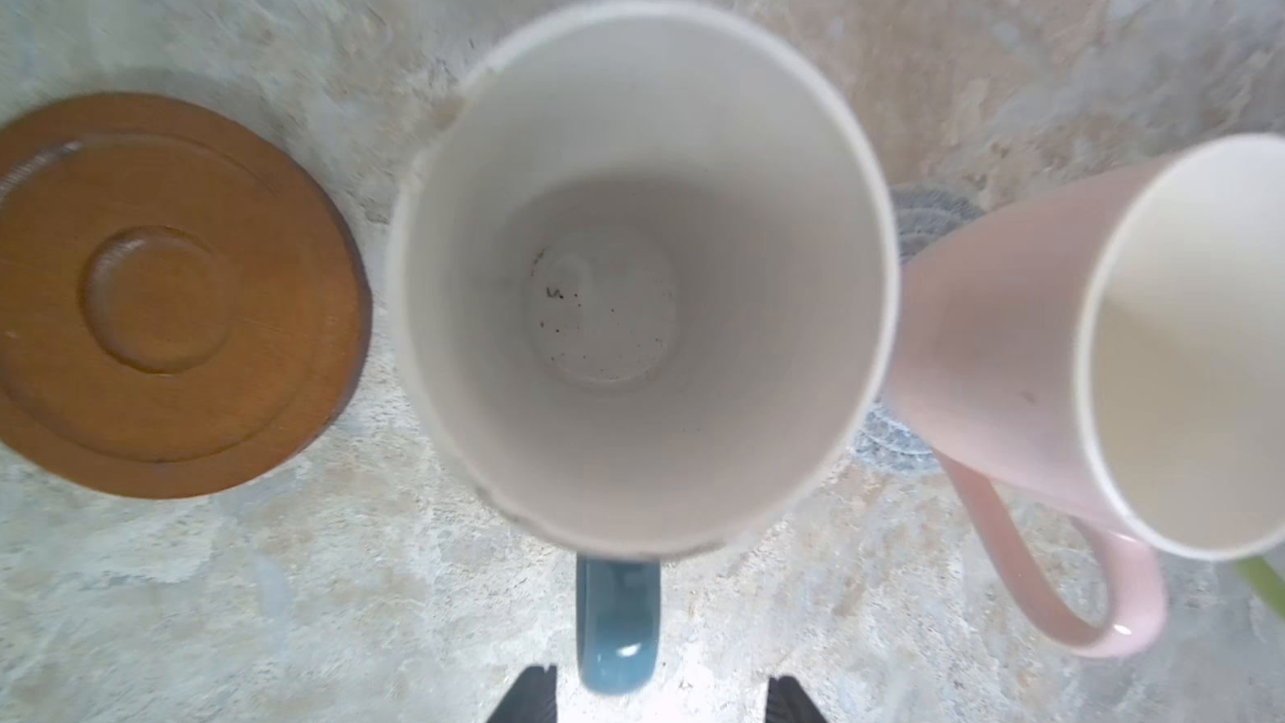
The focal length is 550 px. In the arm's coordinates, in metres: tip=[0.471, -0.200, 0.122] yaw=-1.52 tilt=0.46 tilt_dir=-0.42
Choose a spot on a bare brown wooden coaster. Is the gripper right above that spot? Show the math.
Bare brown wooden coaster: pixel (146, 295)
Where the gripper would land: (653, 637)
Gap right in the picture ≈ -0.136 m
Gap up in the picture ≈ 0.069 m
Picture right, in the arm's axes = (cos(yaw), sin(yaw)) = (cos(-1.52), sin(-1.52)) = (0.051, -0.999)
Picture up, in the arm's axes = (-sin(yaw), cos(yaw)) = (0.999, 0.051)
Move = gap right × picture right + gap up × picture up = -0.136 × (0.051, -0.999) + 0.069 × (0.999, 0.051) = (0.062, 0.139) m
Goal = tip + move = (0.471, -0.200) + (0.062, 0.139) = (0.533, -0.061) m
Distance to move = √(0.062² + 0.139²) = 0.152 m
Lined up (within 0.02 m)? 0.152 ≥ 0.02, so no
